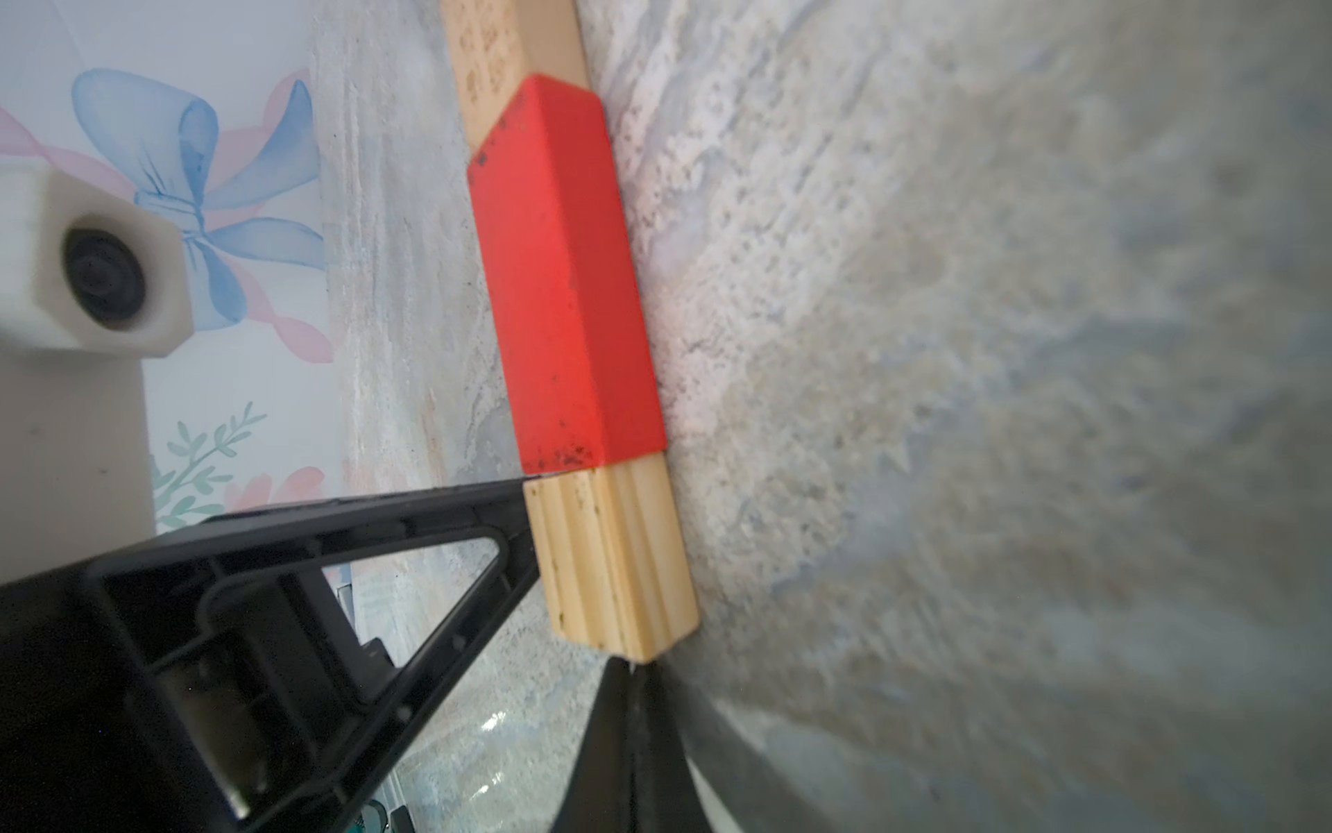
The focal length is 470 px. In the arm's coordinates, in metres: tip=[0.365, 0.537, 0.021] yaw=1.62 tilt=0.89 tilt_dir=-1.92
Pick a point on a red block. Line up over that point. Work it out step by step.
Red block: at (576, 357)
Going straight down, the gripper lands at: (648, 676)
Gap right in the image ≈ 0.000 m
Gap up in the image ≈ 0.061 m
Image right, in the arm's axes = (cos(yaw), sin(yaw)) = (cos(1.62), sin(1.62)) = (-0.049, 0.999)
Image up, in the arm's axes = (-sin(yaw), cos(yaw)) = (-0.999, -0.049)
Move = gap right × image right + gap up × image up = 0.000 × (-0.049, 0.999) + 0.061 × (-0.999, -0.049) = (-0.061, -0.003) m
Target = tip + move = (0.365, 0.537) + (-0.061, -0.003) = (0.304, 0.534) m
Distance to move = √((-0.061)² + (-0.003)²) = 0.061 m
Lined up before the move (within 0.02 m)? 0.061 ≥ 0.02, so no
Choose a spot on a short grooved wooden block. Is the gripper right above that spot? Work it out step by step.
Short grooved wooden block: at (603, 518)
Going straight down, the gripper lands at: (648, 676)
Gap right in the image ≈ 0.006 m (measured parallel to the ground, though from here the point appears left of the landing spot)
Gap up in the image ≈ 0.037 m
Image right, in the arm's axes = (cos(yaw), sin(yaw)) = (cos(1.62), sin(1.62)) = (-0.049, 0.999)
Image up, in the arm's axes = (-sin(yaw), cos(yaw)) = (-0.999, -0.049)
Move = gap right × image right + gap up × image up = 0.006 × (-0.049, 0.999) + 0.037 × (-0.999, -0.049) = (-0.037, 0.004) m
Target = tip + move = (0.365, 0.537) + (-0.037, 0.004) = (0.328, 0.541) m
Distance to move = √((-0.037)² + 0.004²) = 0.037 m
Lined up (within 0.02 m)? 0.037 ≥ 0.02, so no
